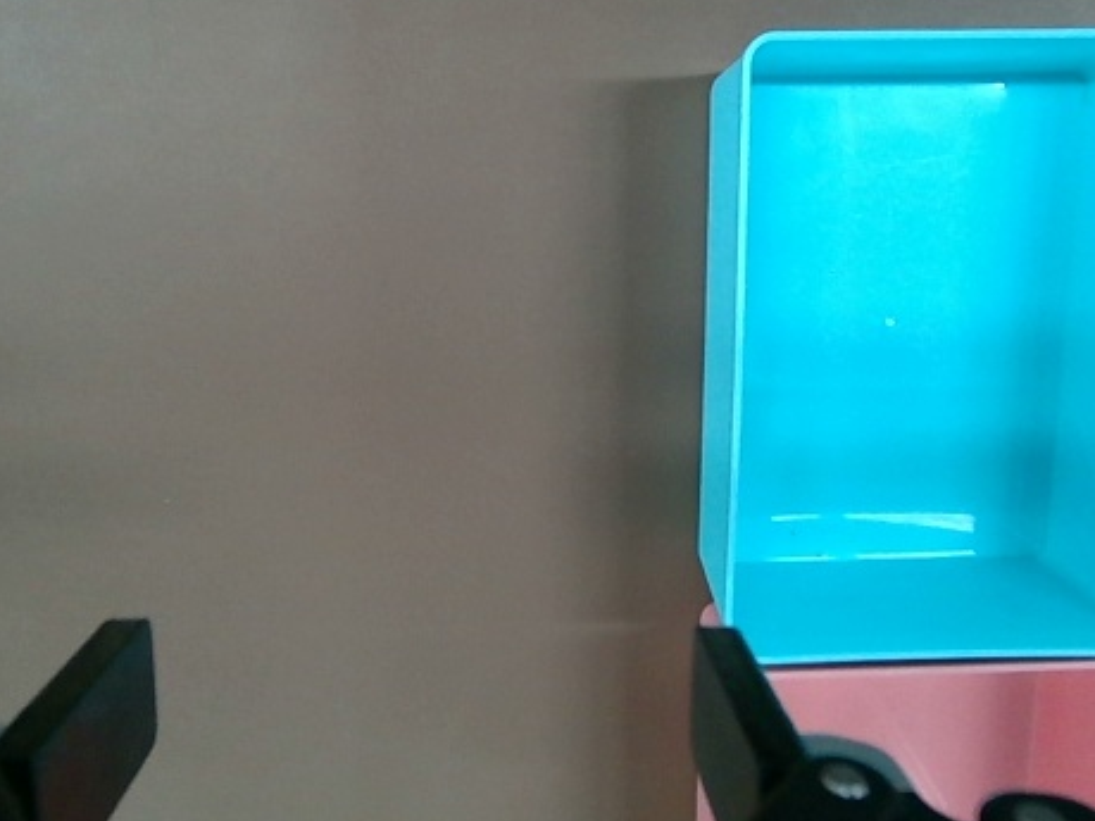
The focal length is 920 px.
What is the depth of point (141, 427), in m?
0.553
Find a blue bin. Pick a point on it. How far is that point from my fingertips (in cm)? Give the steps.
Where the fingertips would meet: at (430, 645), depth ~ 16.4 cm
Blue bin: at (970, 224), depth ~ 54.0 cm
Forward = object depth - fingertip depth = 54.0 - 16.4 = 37.6 cm
Right of the fingertips ~ 29.3 cm
Down from the fingertips ~ -11.0 cm
Total distance = sqrt(forward**2 + right**2 + down**2) = sqrt(37.6**2 + 29.3**2 + (-11.0)**2) = 48.9 cm
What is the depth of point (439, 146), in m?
0.527
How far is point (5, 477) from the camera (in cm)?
55.7
